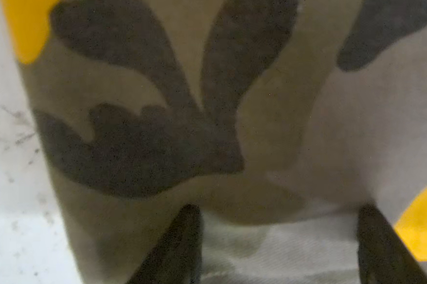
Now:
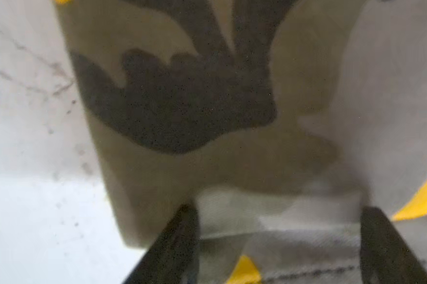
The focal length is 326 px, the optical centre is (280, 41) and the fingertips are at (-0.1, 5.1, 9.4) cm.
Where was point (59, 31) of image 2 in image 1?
[22, 89]
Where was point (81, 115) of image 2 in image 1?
[43, 167]
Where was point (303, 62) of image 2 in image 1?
[268, 127]
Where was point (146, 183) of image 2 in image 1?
[114, 230]
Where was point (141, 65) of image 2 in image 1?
[111, 118]
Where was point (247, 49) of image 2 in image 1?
[215, 110]
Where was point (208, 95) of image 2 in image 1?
[179, 144]
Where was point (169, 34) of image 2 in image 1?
[139, 88]
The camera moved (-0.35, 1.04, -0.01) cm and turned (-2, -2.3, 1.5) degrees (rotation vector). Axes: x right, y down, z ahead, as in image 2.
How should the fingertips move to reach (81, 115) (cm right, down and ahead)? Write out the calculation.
Match in image 1: (43, 167)
Lens distortion: small, but non-square pixels can throw off triangulation
Depth ≈ 9.4 cm
Right of the camera = (x - centre x) * depth / focal length = (81 - 280) * 9.4 / 326 = -5.7 cm
Down from the camera = (y - centre y) * depth / focal length = (115 - 41) * 9.4 / 326 = 2.1 cm
From the fingertips = (right, down, depth) - fingertips = (-5.7, 2.1, 9.4) - (-0.1, 5.1, 9.4) = (-5.6, -3.0, 0.0) cm
If I closed now, would that point be between the fingertips? no
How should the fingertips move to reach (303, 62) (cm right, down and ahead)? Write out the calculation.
Match in image 1: (268, 127)
Lens distortion: small, but non-square pixels can throw off triangulation
Depth ≈ 8.0 cm
Right of the camera = (x - centre x) * depth / focal length = (303 - 280) * 8.0 / 326 = 0.6 cm
Down from the camera = (y - centre y) * depth / focal length = (62 - 41) * 8.0 / 326 = 0.5 cm
From the fingertips = (right, down, depth) - fingertips = (0.6, 0.5, 8.0) - (-0.1, 5.1, 9.4) = (0.7, -4.6, -1.4) cm
If I closed now, would that point be between the fingertips? no
